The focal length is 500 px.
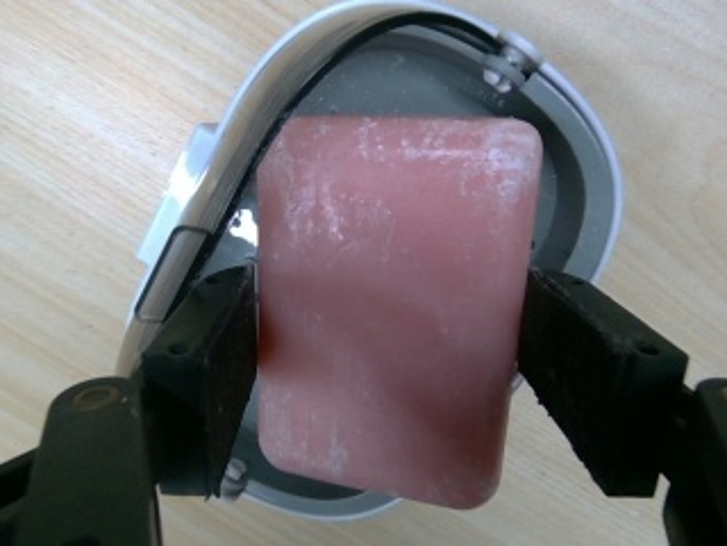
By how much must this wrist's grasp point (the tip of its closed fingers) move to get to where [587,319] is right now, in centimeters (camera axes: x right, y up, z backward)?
(3.0, -0.1, 3.3)

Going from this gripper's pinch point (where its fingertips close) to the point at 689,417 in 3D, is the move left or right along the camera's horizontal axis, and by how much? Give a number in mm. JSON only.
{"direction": "right", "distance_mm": 40}

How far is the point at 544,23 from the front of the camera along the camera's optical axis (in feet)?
0.445

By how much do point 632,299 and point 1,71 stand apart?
0.687ft

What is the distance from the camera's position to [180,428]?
70mm

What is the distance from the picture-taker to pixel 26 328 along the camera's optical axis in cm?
17.6

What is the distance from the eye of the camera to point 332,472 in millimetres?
102

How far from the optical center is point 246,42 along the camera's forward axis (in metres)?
0.142

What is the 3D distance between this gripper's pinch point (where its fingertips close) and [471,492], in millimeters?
43

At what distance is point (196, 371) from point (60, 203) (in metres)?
0.126

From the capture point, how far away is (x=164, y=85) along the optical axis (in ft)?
0.482

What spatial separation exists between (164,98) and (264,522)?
161mm

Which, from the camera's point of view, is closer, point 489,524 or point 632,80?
point 632,80

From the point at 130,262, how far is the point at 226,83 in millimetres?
69

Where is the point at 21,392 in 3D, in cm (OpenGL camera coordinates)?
(-13.2, -4.6, -18.6)

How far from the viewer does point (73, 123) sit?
15.2 centimetres

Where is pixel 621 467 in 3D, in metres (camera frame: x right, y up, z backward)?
(0.038, -0.029, -0.074)

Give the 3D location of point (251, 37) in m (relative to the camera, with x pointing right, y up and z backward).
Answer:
(-0.033, 0.068, -0.142)

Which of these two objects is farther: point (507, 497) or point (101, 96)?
point (507, 497)

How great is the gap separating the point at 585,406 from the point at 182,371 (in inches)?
2.42

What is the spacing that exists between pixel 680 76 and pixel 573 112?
4.9 cm

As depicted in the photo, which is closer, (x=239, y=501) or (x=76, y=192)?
(x=76, y=192)

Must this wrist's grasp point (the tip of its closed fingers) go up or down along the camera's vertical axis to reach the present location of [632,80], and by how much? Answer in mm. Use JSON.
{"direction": "up", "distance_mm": 60}

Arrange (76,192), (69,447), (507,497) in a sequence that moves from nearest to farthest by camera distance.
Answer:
(69,447), (76,192), (507,497)

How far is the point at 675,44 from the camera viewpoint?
0.443 feet

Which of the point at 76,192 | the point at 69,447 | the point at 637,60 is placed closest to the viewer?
the point at 69,447

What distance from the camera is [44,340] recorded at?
0.582ft
